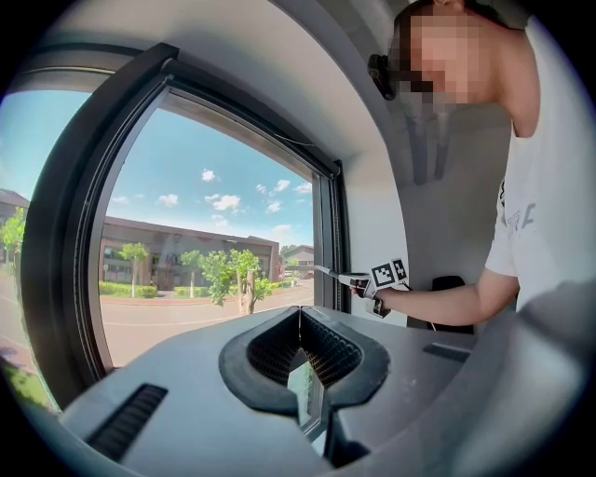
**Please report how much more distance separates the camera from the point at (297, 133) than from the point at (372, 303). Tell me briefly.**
Roughly 12.7 centimeters farther from the camera.

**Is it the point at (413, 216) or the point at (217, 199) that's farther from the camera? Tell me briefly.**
the point at (413, 216)

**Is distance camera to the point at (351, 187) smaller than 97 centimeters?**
yes

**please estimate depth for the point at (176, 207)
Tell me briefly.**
Estimated at 27.7 centimeters.

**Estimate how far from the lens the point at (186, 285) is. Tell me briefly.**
The point at (186, 285) sits about 28.7 centimeters away.

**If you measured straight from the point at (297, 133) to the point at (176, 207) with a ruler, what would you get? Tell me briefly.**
It's about 49.5 centimeters.

